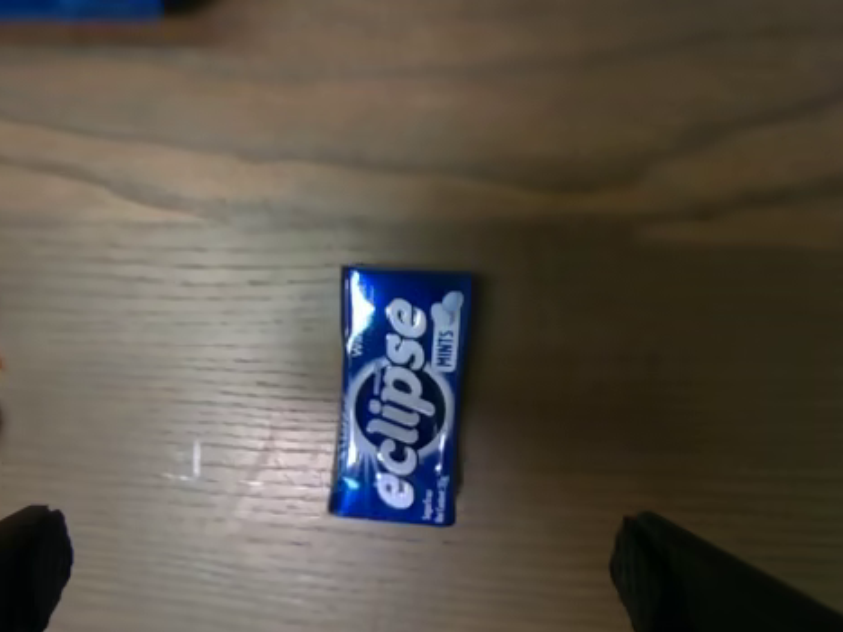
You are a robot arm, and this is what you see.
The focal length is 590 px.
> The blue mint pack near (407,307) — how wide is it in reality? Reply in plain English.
Around 1.3 in, I'd say.
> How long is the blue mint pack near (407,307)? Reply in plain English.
My estimate is 2.9 in.
